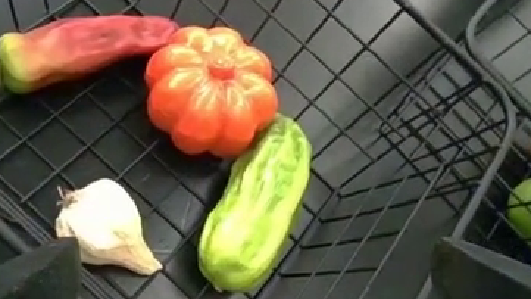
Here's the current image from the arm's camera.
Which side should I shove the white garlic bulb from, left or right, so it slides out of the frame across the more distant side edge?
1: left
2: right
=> 1
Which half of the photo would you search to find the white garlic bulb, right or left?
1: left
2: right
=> 1
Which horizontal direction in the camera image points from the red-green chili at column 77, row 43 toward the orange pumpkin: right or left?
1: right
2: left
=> 1
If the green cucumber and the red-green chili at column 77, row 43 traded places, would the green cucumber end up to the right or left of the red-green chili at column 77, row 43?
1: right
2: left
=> 2
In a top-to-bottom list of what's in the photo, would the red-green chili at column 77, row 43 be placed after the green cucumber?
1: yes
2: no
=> 2
